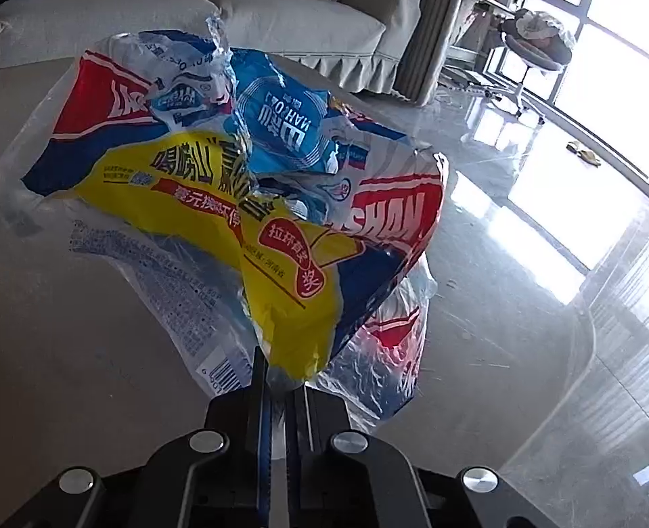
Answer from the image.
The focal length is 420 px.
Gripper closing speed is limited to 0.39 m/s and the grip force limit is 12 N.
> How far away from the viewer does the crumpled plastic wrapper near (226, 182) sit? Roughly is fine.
about 11 centimeters
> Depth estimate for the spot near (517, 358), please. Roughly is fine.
about 27 centimeters
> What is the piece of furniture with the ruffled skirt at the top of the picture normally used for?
It is normally used for sitting or lounging on.
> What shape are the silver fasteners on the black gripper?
Round
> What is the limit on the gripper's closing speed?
0.39 m/s
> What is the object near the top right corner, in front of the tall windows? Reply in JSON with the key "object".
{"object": "swivel chair"}
